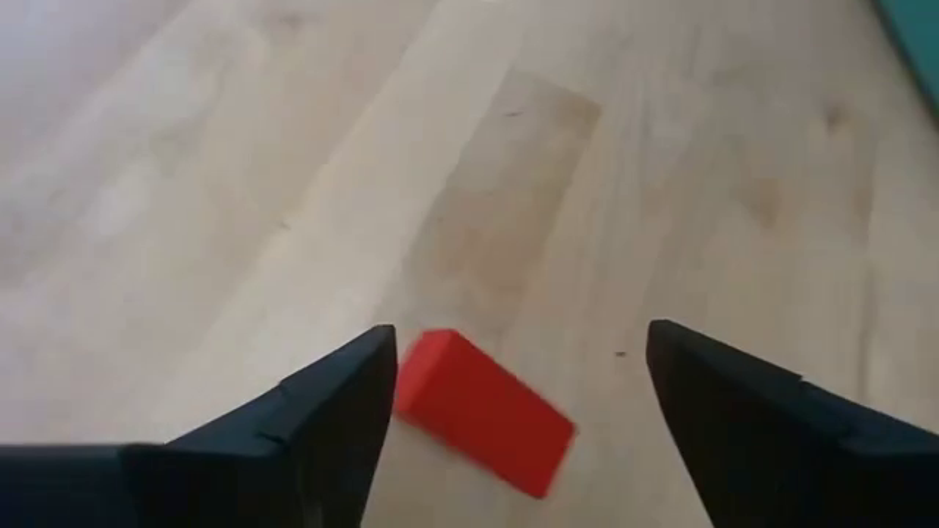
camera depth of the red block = 0.148 m
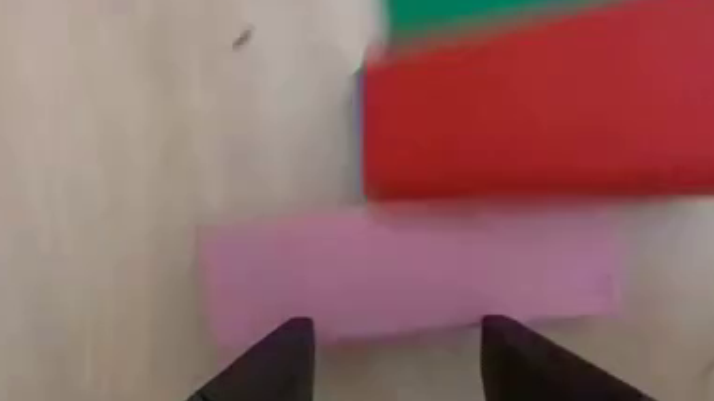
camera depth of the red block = 0.097 m
